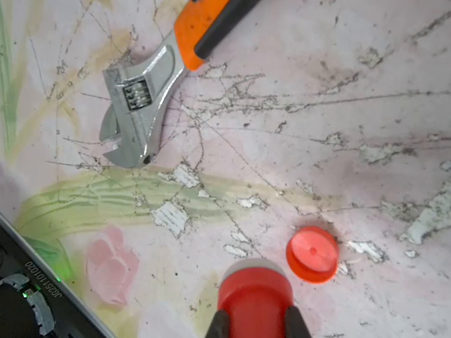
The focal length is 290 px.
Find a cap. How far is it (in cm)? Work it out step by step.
Pixel: (312, 253)
Opposite edges: (312, 226), (312, 283)
Size in pixels = 283 - 226 = 57 px
Physical size ~ 2.8 cm
Distance = focal length * physical size / size in pixels = 290 * 2.8 / 57 = 14.2 cm
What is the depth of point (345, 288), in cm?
14.8
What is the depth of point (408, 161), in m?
0.126
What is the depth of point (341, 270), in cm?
14.8
